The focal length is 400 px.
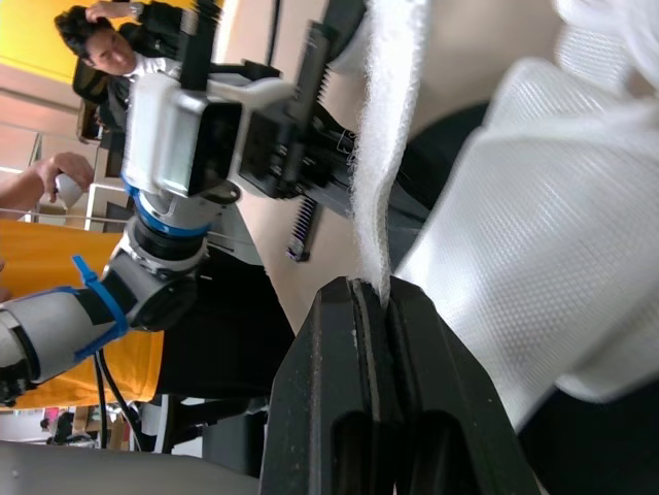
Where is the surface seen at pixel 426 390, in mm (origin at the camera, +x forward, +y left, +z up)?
(58, -14, -20)

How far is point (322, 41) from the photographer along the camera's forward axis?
0.171 meters

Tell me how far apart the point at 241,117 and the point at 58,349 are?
9.12 inches

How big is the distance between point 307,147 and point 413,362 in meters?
0.142

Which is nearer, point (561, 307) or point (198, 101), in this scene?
point (561, 307)

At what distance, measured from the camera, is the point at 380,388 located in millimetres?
60

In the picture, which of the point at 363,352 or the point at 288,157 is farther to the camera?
the point at 288,157

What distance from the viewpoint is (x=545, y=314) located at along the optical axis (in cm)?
10.2

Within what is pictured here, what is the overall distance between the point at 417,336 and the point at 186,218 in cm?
25.7

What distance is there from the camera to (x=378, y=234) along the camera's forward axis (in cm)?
7.8

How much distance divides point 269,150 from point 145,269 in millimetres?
194

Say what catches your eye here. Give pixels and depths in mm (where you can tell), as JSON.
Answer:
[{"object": "person", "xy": [104, 31]}, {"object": "thin white strap", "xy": [390, 155], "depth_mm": 74}]

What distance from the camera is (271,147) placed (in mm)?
182

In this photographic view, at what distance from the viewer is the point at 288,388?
2.42 inches

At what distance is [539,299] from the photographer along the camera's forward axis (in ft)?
0.338

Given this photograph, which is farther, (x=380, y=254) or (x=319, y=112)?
(x=319, y=112)

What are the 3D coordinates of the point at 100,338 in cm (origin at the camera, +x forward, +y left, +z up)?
(31.0, 17.9, -6.9)

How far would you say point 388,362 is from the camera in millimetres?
64
